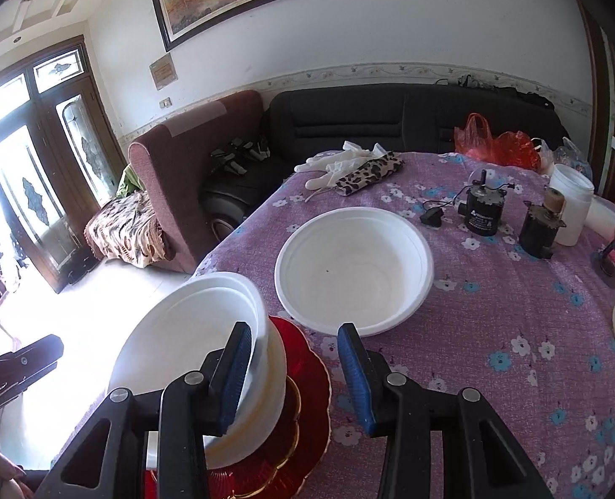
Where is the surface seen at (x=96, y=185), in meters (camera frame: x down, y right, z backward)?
(-0.785, -2.418, -2.203)

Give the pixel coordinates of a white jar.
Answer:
[571,198]

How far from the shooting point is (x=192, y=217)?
4.229 ft

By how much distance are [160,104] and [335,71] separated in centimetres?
168.9

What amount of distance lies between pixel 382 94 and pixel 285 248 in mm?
1325

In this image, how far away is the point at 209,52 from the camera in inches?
57.31

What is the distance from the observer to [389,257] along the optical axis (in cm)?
28.0

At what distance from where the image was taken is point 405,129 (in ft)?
3.847

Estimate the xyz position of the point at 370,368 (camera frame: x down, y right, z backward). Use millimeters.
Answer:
(41, 22, -82)

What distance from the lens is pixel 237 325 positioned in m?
0.112

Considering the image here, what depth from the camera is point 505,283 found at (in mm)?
243

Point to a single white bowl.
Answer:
(354, 265)

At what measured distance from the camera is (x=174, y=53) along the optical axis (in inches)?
59.14

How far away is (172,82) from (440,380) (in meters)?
2.571

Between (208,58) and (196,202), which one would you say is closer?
(196,202)

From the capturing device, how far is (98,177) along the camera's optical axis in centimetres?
219.6

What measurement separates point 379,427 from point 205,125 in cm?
146.1

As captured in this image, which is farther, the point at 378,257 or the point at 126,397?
the point at 378,257

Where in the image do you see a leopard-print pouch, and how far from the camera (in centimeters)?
(369, 173), 46.8 centimeters

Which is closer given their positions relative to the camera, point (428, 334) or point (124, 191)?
point (428, 334)
